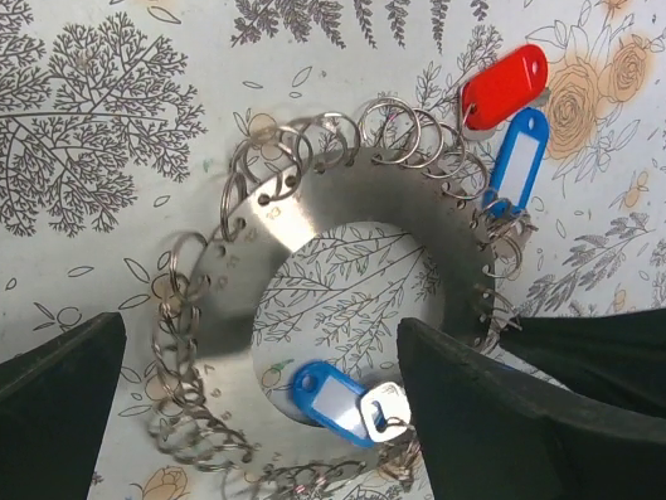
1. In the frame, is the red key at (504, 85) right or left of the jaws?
right
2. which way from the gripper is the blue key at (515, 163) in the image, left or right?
right
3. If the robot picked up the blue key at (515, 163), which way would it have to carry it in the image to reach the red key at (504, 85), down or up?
up
